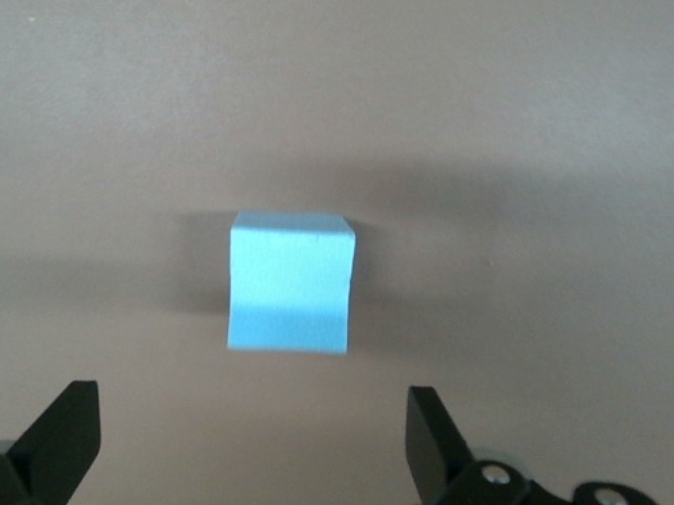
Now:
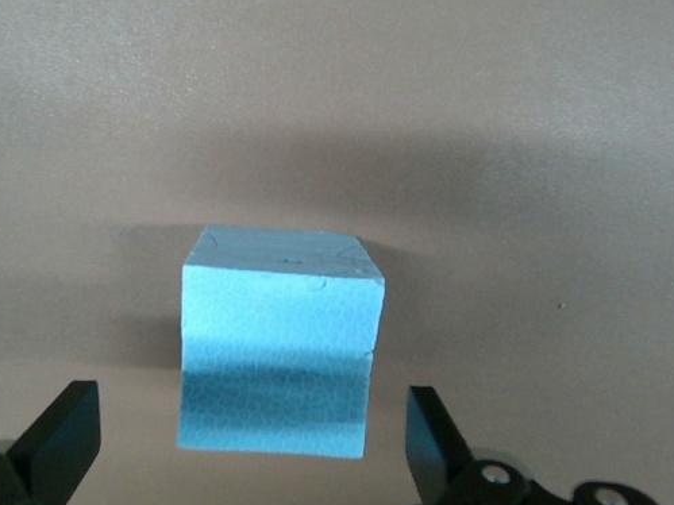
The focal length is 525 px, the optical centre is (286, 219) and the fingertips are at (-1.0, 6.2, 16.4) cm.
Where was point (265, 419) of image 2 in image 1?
[283, 329]
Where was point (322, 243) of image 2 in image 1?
[318, 218]
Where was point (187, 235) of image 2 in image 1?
[227, 218]
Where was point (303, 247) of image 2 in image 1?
[305, 220]
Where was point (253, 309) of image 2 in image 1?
[273, 257]
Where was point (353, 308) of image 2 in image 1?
[335, 253]
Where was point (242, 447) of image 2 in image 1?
[270, 347]
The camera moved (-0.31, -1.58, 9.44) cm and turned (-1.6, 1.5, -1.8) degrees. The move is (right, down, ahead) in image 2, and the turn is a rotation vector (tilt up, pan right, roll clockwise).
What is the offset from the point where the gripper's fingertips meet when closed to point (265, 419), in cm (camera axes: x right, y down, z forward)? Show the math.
In image 1: (283, 329)
Lens distortion: small
With the camera's turn undone = (283, 329) rotated by (1.6, -1.5, 1.8) degrees = (266, 313)
Parallax in y = 313 − 419 = -106 px
Pixels from centre = 313 − 219 = 94 px
Depth = (focal length × move down − pixels from centre × move ahead) ÷ parallax = (525 × (-1.58) − 94 × 9.44) ÷ (-106) = (-829.5 − 887.36) ÷ (-106) = -1716.86 ÷ (-106) = 16.2 cm
Right of the camera = (x − centre x) × depth ÷ focal length = (265 − 286) × 16.2 ÷ 525 = -0.6 cm
Down from the camera = (y − centre y) × depth ÷ focal length = (419 − 219) × 16.2 ÷ 525 = 6.2 cm
Offset = (right, down, depth) − fingertips = (-0.6, 6.2, 16.2) − (-1.0, 6.2, 16.4) = (0.4, 0.0, -0.2) cm
If I closed now, would that point be between the fingertips? yes
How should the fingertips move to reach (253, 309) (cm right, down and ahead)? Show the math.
In image 1: (273, 257)
Lens distortion: small
With the camera's turn undone = (273, 257) rotated by (1.6, -1.5, 1.8) degrees = (258, 242)
Parallax in y = 242 − 309 = -67 px
Pixels from centre = 242 − 219 = 23 px
Depth = (focal length × move down − pixels from centre × move ahead) ÷ parallax = (525 × (-1.58) − 23 × 9.44) ÷ (-67) = (-829.5 − 217.12) ÷ (-67) = -1046.62 ÷ (-67) = 15.6 cm
Right of the camera = (x − centre x) × depth ÷ focal length = (253 − 286) × 15.6 ÷ 525 = -1.0 cm
Down from the camera = (y − centre y) × depth ÷ focal length = (309 − 219) × 15.6 ÷ 525 = 2.7 cm
Offset = (right, down, depth) − fingertips = (-1.0, 2.7, 15.6) − (-1.0, 6.2, 16.4) = (0.0, -3.5, -0.8) cm
If I closed now, would that point be between the fingertips? no
